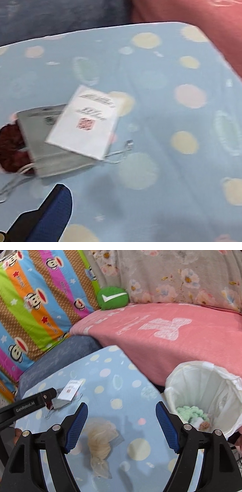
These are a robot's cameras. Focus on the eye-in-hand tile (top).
Query: Find the depth of the table at (157,143). Measure in mm. Tell me briefly.
Result: 316 millimeters or so.
Query: Give me the depth of the dark red scrunchie at (8,149). Measure in mm. Tell me briefly.
Result: 283 millimeters or so.
Query: Tell me if the white paper tag at (86,121) is farther away than the point at (158,94).
Result: No.
Query: What's the front-to-back distance from the point at (44,165) to the point at (137,139), relative to the camera (mm)? Tell me briefly.
Result: Roughly 50 millimeters.
Query: how far between the flat grey pouch at (48,147) and the white paper tag at (86,121)
Measure in mm. Tell me briefly.
Result: Around 58 millimeters.
Query: Can you tell if the point at (193,120) is closer to the camera than the flat grey pouch at (48,147)?
Result: No.
